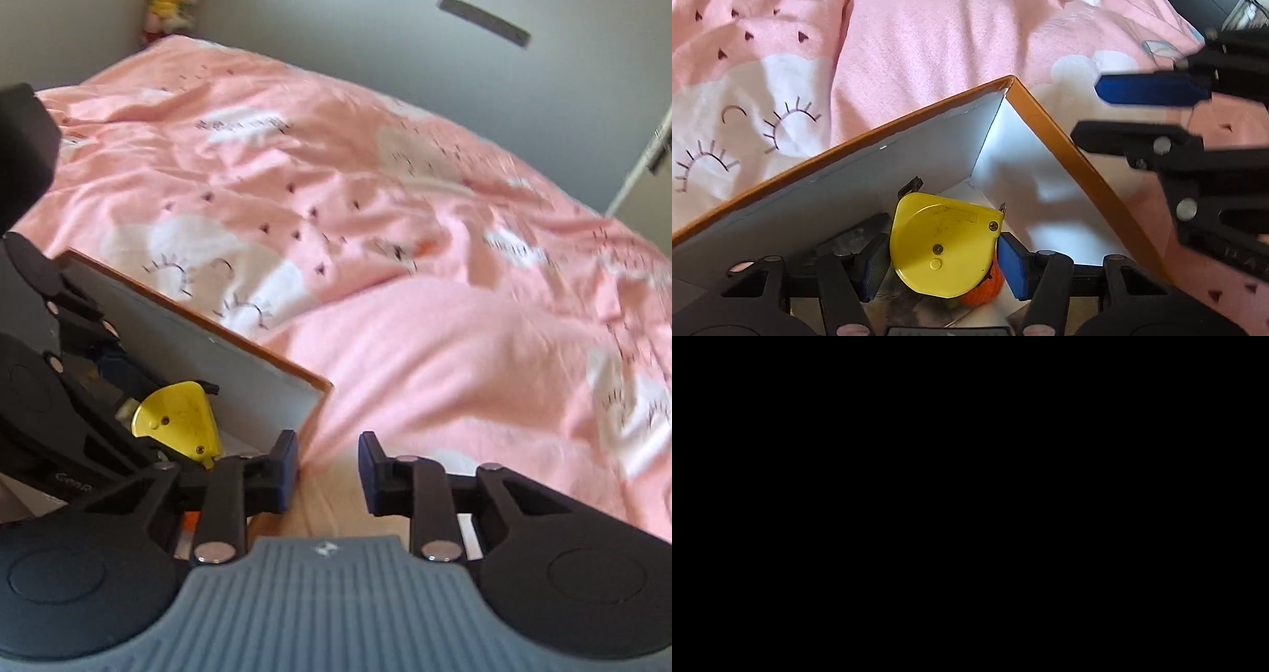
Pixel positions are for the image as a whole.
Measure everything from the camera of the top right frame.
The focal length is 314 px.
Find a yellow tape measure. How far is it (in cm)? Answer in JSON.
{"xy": [946, 242], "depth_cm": 12.3}
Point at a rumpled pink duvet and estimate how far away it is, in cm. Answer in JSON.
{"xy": [946, 9], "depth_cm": 22.7}
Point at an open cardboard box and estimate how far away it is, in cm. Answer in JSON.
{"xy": [1057, 136], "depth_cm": 13.4}
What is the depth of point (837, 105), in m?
0.228
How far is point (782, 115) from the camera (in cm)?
22.4
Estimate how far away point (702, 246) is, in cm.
10.4
